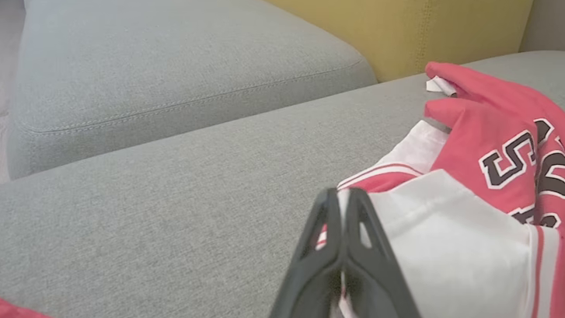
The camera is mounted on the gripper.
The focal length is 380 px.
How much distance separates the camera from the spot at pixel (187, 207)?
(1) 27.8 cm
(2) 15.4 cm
(1)
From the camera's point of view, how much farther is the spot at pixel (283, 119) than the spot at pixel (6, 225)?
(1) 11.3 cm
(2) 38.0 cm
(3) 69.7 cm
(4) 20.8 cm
(1)
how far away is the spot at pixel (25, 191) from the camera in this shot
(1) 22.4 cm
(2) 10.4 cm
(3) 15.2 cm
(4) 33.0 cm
(4)
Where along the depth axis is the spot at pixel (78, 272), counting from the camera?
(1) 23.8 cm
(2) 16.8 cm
(1)
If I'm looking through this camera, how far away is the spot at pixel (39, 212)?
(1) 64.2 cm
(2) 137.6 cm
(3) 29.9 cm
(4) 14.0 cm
(3)
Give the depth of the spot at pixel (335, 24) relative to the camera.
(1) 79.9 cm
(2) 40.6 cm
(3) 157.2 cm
(1)
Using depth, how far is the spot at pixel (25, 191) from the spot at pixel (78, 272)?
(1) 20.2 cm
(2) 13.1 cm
(2)
